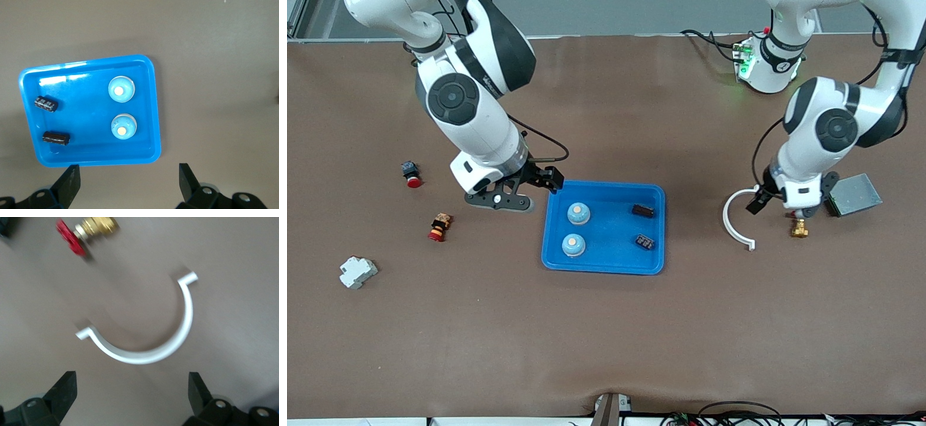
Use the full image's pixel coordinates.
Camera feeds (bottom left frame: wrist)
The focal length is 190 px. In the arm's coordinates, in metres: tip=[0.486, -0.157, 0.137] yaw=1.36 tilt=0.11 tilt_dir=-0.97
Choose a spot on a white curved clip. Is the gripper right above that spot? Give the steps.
White curved clip: pixel (147, 355)
Spot straight below the gripper: (145, 333)
Offset right in the picture: about 0.005 m
Offset up in the picture: about -0.032 m
Picture right, in the arm's axes = (cos(yaw), sin(yaw)) = (cos(1.36), sin(1.36)) = (0.209, 0.978)
Picture up, in the arm's axes = (-sin(yaw), cos(yaw)) = (-0.978, 0.209)
Move = offset right * picture right + offset up * picture up = 0.005 * (0.209, 0.978) + (-0.032) * (-0.978, 0.209) = (0.032, -0.002) m
New position = tip + move = (0.486, -0.157) + (0.032, -0.002) = (0.518, -0.159) m
Length of the move = sqrt(0.032^2 + (-0.002)^2) = 0.032 m
Lined up (within 0.02 m)? 0.032 >= 0.02, so no
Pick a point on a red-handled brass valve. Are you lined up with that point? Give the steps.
Red-handled brass valve: pixel (92, 227)
Spot straight below the gripper: (145, 333)
Offset right in the picture: about -0.067 m
Offset up in the picture: about 0.157 m
Picture right, in the arm's axes = (cos(yaw), sin(yaw)) = (cos(1.36), sin(1.36)) = (0.209, 0.978)
Picture up, in the arm's axes = (-sin(yaw), cos(yaw)) = (-0.978, 0.209)
Move = offset right * picture right + offset up * picture up = -0.067 * (0.209, 0.978) + 0.157 * (-0.978, 0.209) = (-0.168, -0.033) m
New position = tip + move = (0.486, -0.157) + (-0.168, -0.033) = (0.318, -0.190) m
Length of the move = sqrt((-0.168)^2 + (-0.033)^2) = 0.171 m
Lined up (within 0.02 m)? 0.171 >= 0.02, so no
